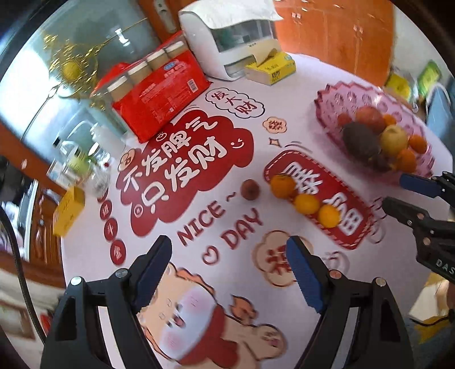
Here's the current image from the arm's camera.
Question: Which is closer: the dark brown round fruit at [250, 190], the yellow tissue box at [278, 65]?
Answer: the dark brown round fruit

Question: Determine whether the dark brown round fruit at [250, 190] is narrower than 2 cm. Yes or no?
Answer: no

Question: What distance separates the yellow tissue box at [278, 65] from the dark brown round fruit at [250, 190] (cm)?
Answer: 38.3 cm

